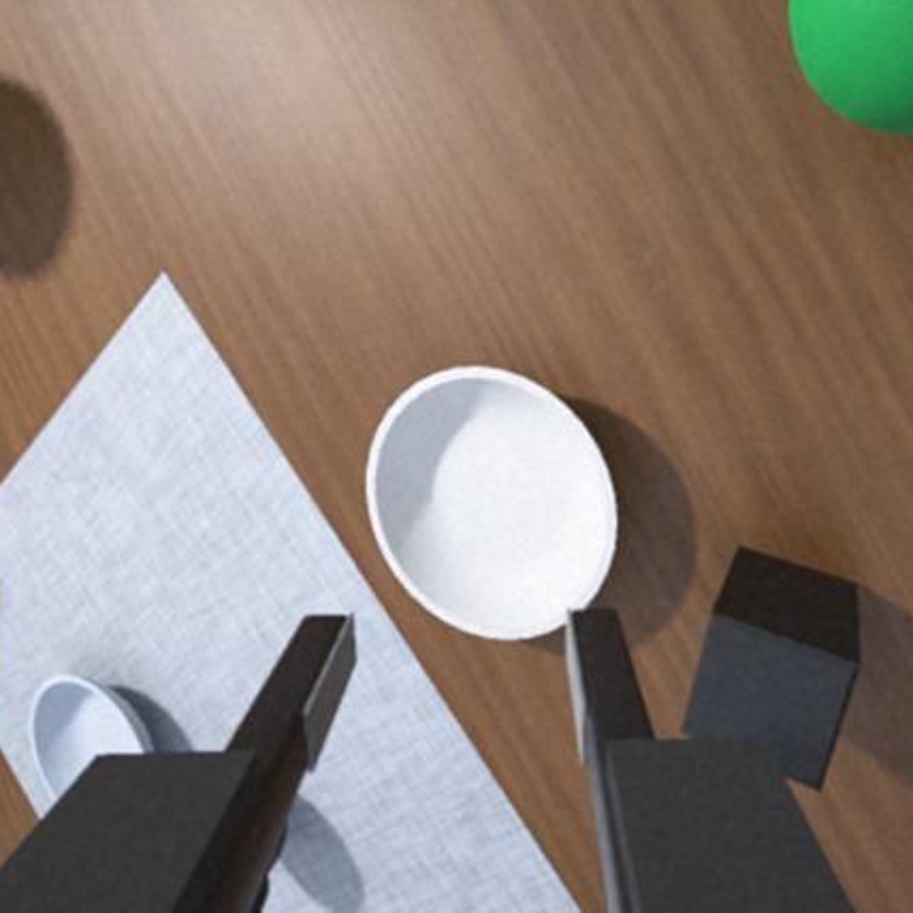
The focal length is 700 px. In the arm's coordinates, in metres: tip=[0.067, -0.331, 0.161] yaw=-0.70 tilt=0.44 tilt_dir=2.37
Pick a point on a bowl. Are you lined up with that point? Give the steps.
Bowl: at (491, 502)
Going straight down, the gripper lands at: (602, 505)
Offset right in the image: about -0.041 m
Offset up in the image: about -0.007 m
Image right, in the arm's axes = (cos(yaw), sin(yaw)) = (cos(-0.70), sin(-0.70)) = (0.765, -0.644)
Image up, in the arm's axes = (-sin(yaw), cos(yaw)) = (0.644, 0.765)
Move = offset right * image right + offset up * image up = -0.041 * (0.765, -0.644) + (-0.007) * (0.644, 0.765) = (-0.036, 0.021) m
Target = tip + move = (0.067, -0.331) + (-0.036, 0.021) = (0.031, -0.310) m
Distance to move = sqrt((-0.036)^2 + 0.021^2) = 0.042 m
Lined up (within 0.02 m)? 0.042 >= 0.02, so no
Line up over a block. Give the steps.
Block: at (779, 662)
Going straight down, the gripper lands at: (602, 505)
Offset right in the image: about 0.051 m
Offset up in the image: about -0.021 m
Image right, in the arm's axes = (cos(yaw), sin(yaw)) = (cos(-0.70), sin(-0.70)) = (0.765, -0.644)
Image up, in the arm's axes = (-sin(yaw), cos(yaw)) = (0.644, 0.765)
Move = offset right * image right + offset up * image up = 0.051 * (0.765, -0.644) + (-0.021) * (0.644, 0.765) = (0.025, -0.049) m
Target = tip + move = (0.067, -0.331) + (0.025, -0.049) = (0.092, -0.380) m
Distance to move = sqrt(0.025^2 + (-0.049)^2) = 0.055 m
Lined up to begin with (within 0.02 m)? 0.055 >= 0.02, so no
